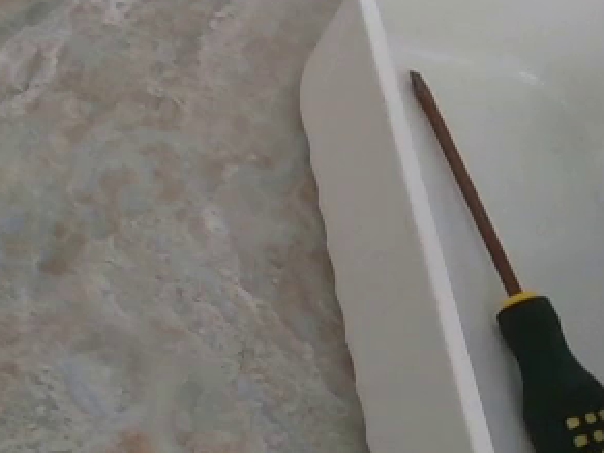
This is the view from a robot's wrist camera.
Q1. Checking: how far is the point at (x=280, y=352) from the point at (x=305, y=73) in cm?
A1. The point at (x=280, y=352) and the point at (x=305, y=73) sit about 9.9 cm from each other.

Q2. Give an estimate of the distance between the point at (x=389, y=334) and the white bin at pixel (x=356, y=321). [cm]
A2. distance from the point at (x=389, y=334) to the white bin at pixel (x=356, y=321) is roughly 2.3 cm

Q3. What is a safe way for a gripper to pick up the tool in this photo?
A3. Grip it firmly by its thick handle and keep the tip pointed away from people.

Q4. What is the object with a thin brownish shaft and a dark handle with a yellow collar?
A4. It is a screwdriver.

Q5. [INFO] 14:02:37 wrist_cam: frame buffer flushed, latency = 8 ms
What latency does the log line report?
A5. The log line reports a latency of 8 ms.

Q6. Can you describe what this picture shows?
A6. A screwdriver with a dark handle lies inside a white plastic container that sits on a mottled, stone-patterned surface.

